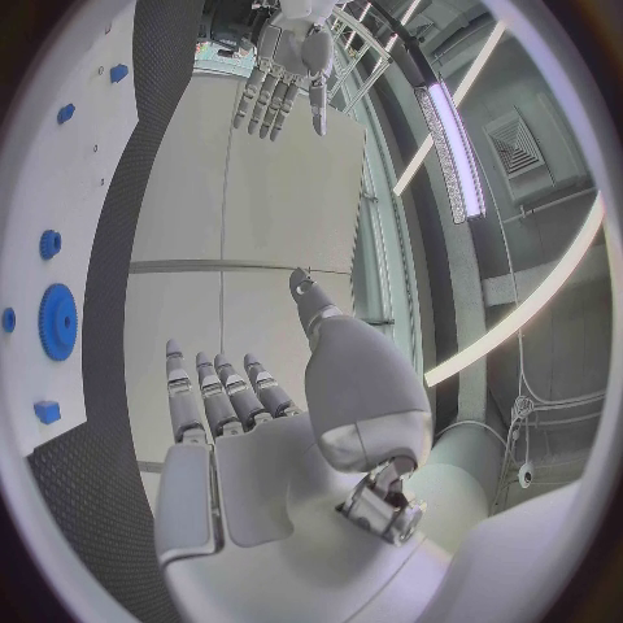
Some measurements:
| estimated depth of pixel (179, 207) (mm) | 677 |
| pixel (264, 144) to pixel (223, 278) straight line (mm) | 628 |
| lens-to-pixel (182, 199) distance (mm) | 680 |
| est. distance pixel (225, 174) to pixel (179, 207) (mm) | 265 |
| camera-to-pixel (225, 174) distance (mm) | 746 |
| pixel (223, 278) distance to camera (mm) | 745 |
